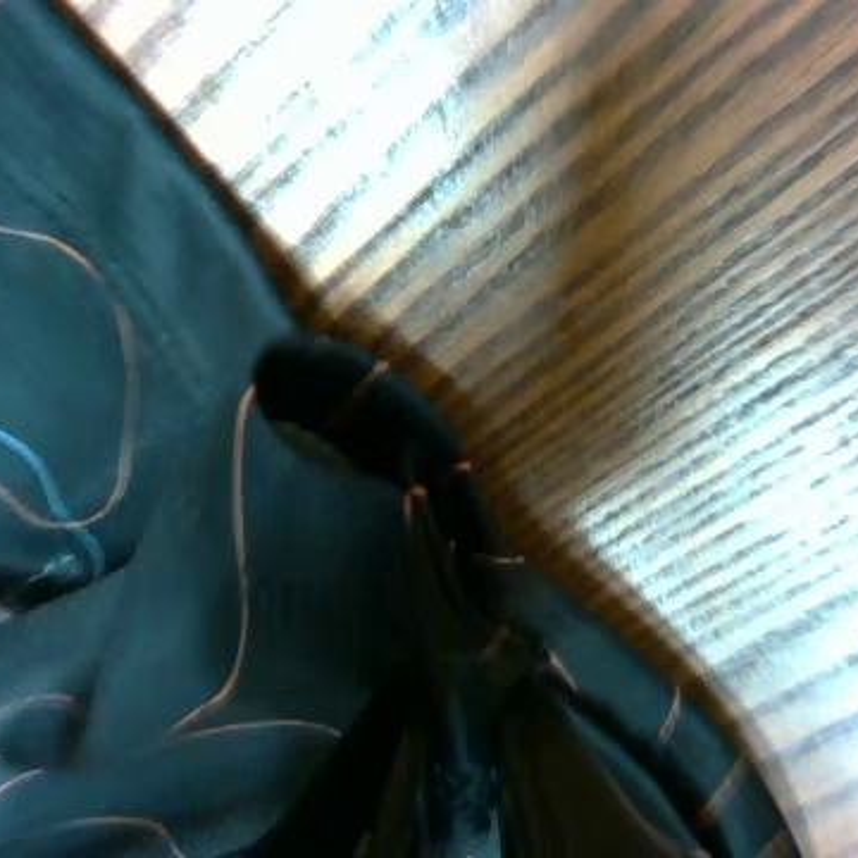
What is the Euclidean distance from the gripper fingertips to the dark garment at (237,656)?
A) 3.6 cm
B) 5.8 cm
A) 3.6 cm

